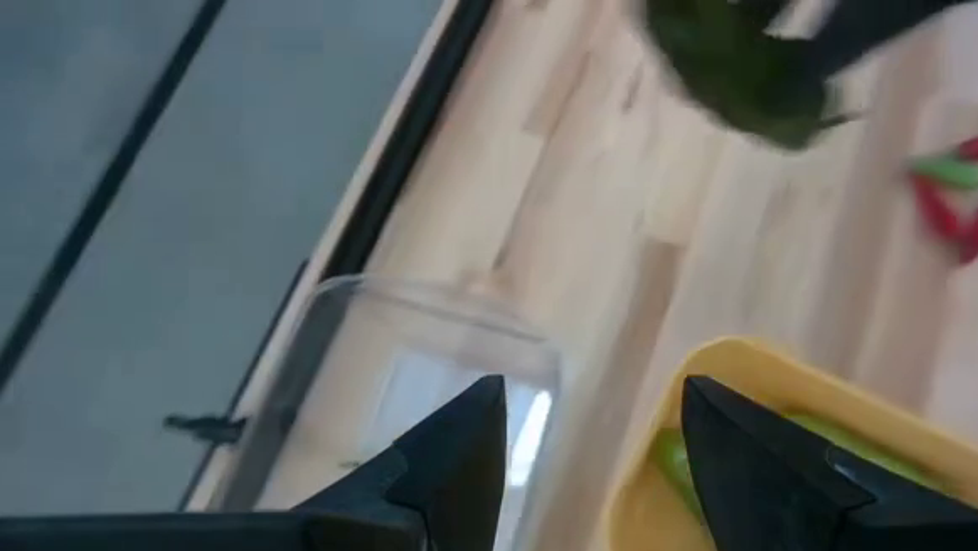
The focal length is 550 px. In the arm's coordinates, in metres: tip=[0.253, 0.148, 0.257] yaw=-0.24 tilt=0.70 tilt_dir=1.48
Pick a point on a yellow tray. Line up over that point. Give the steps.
Yellow tray: at (660, 550)
Where the gripper would land: (612, 472)
Error right in the image: about 0.028 m
Error up in the image: about -0.047 m
Image right, in the arm's axes = (cos(yaw), sin(yaw)) = (cos(-0.24), sin(-0.24)) = (0.971, -0.238)
Image up, in the arm's axes = (-sin(yaw), cos(yaw)) = (0.238, 0.971)
Move = error right * image right + error up * image up = 0.028 * (0.971, -0.238) + (-0.047) * (0.238, 0.971) = (0.016, -0.052) m
New position = tip + move = (0.253, 0.148) + (0.016, -0.052) = (0.269, 0.096) m
Length of the move = sqrt(0.016^2 + (-0.052)^2) = 0.054 m
Lined up already (within 0.02 m)? 0.054 >= 0.02, so no
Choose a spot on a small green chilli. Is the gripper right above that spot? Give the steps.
Small green chilli: at (963, 176)
Where the gripper would land: (612, 472)
Error right in the image: about 0.256 m
Error up in the image: about 0.194 m
Image right, in the arm's axes = (cos(yaw), sin(yaw)) = (cos(-0.24), sin(-0.24)) = (0.971, -0.238)
Image up, in the arm's axes = (-sin(yaw), cos(yaw)) = (0.238, 0.971)
Move = error right * image right + error up * image up = 0.256 * (0.971, -0.238) + 0.194 * (0.238, 0.971) = (0.295, 0.127) m
New position = tip + move = (0.253, 0.148) + (0.295, 0.127) = (0.548, 0.275) m
Length of the move = sqrt(0.295^2 + 0.127^2) = 0.321 m
Lined up (within 0.02 m)? 0.321 >= 0.02, so no
